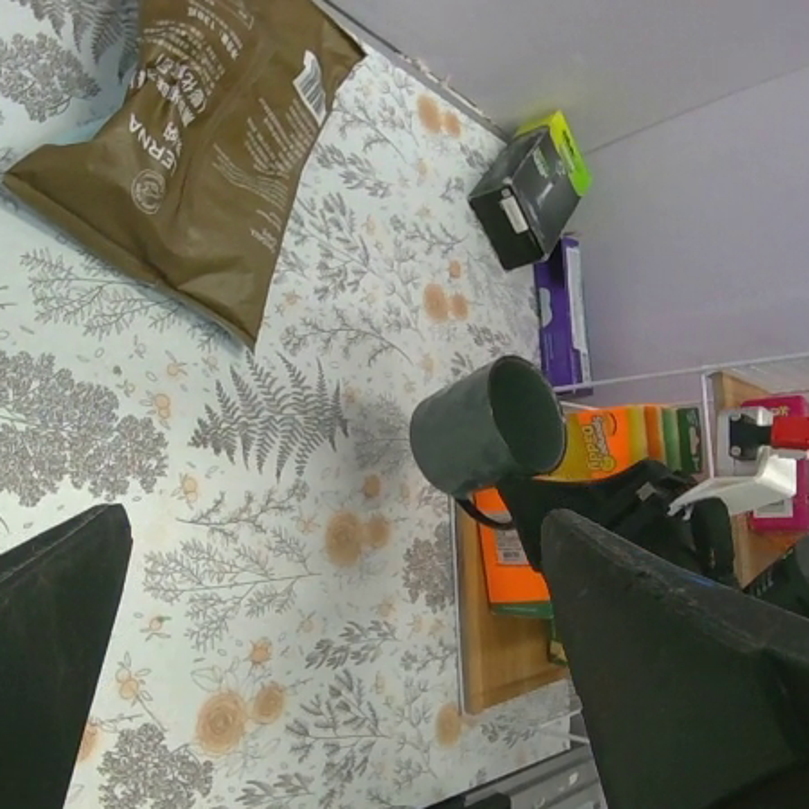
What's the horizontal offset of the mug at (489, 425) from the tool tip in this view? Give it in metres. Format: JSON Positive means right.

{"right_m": 0.103}

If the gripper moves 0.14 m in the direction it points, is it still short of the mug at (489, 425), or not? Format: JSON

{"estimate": true}

